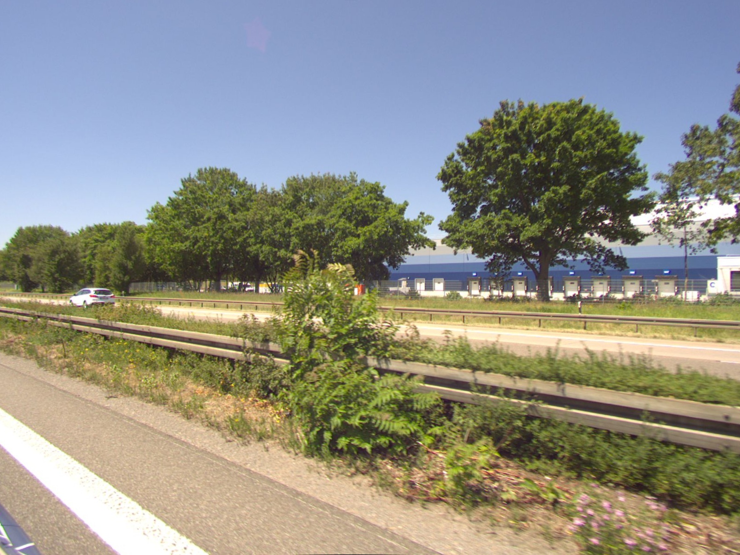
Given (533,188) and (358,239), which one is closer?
(533,188)

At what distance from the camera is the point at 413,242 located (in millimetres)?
49115

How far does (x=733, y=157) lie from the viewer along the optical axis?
1155 inches

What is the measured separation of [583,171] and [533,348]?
33.3 meters

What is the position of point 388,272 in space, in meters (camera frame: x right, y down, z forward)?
(2.38, -0.60, 61.12)

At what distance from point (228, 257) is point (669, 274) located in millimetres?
71755

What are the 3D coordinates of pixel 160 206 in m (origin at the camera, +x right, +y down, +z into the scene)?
(-34.72, -11.50, 75.10)

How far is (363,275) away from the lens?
2499 inches

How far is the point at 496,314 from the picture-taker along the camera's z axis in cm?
2321

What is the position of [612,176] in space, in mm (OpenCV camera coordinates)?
(17662, -7158, 34321)

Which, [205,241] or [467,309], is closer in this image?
[467,309]

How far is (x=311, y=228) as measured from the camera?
4834 cm

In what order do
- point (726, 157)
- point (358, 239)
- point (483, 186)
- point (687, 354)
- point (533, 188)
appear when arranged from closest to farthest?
point (687, 354)
point (726, 157)
point (533, 188)
point (483, 186)
point (358, 239)

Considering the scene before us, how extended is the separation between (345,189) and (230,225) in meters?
15.0

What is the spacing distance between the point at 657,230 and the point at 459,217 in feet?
49.5

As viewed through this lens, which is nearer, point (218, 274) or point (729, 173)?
point (729, 173)

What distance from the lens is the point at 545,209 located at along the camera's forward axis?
1301 inches

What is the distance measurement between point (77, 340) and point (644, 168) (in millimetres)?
36521

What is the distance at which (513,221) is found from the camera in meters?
34.6

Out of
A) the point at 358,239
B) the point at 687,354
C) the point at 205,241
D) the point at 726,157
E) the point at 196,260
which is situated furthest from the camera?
the point at 196,260

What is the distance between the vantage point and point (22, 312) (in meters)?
12.7

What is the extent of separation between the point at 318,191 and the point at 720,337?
41796 mm

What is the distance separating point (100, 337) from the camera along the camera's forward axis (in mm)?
9434
